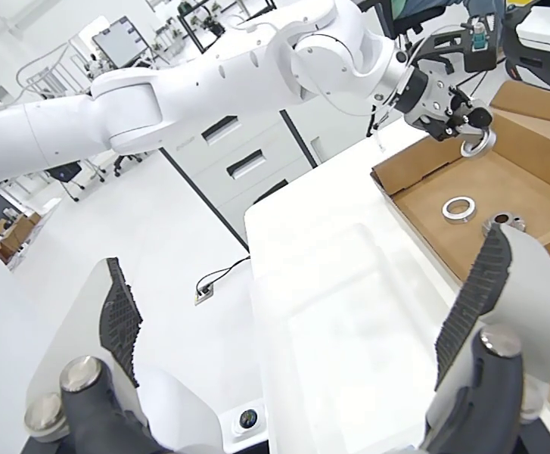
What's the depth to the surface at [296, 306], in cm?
61.6 cm
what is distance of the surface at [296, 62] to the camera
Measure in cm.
44.0 cm
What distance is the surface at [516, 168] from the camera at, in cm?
56.4 cm
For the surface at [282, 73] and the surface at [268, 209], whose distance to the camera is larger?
the surface at [268, 209]
